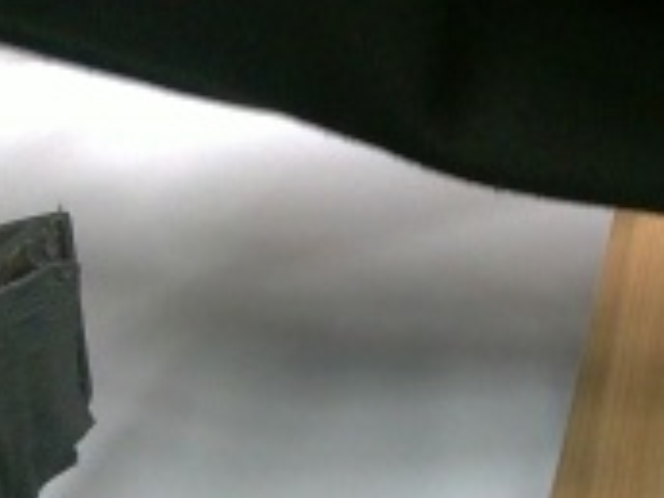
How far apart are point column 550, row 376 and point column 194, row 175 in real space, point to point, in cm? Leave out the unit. 13.1
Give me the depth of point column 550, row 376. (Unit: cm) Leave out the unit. 21.8
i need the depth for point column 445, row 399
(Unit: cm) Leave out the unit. 21.0
